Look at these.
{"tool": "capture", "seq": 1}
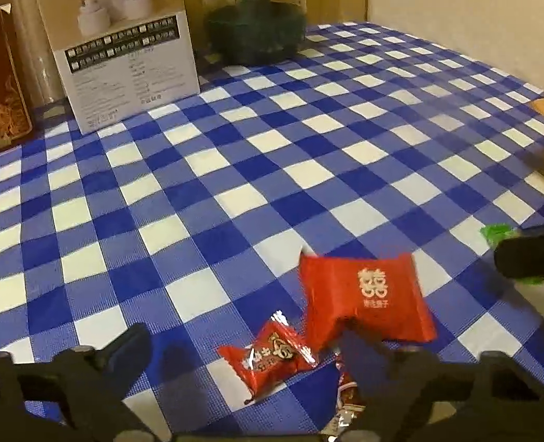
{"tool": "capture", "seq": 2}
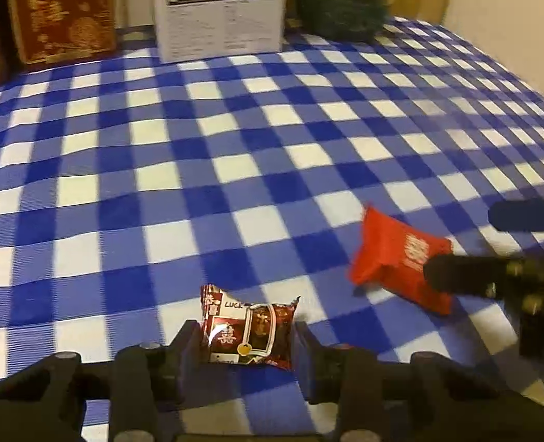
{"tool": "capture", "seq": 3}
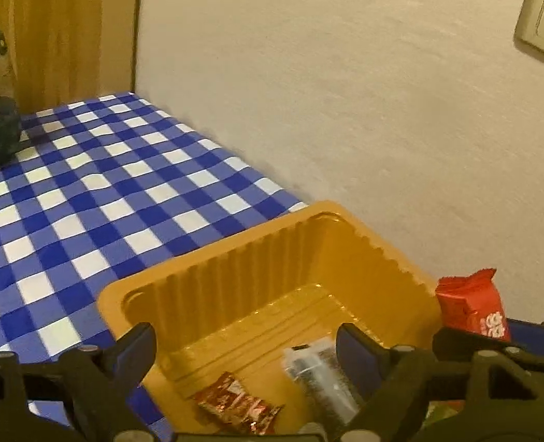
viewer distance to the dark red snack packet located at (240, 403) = 228 millimetres
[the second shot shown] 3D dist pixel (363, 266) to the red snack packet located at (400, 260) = 20 millimetres
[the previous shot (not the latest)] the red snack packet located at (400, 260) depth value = 188 millimetres
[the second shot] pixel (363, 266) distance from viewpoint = 189 millimetres
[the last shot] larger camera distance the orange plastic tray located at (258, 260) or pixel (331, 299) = pixel (331, 299)
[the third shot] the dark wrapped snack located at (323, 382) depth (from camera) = 236 millimetres
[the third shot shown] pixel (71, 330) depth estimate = 253 millimetres
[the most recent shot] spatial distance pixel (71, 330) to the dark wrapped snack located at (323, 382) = 185 millimetres
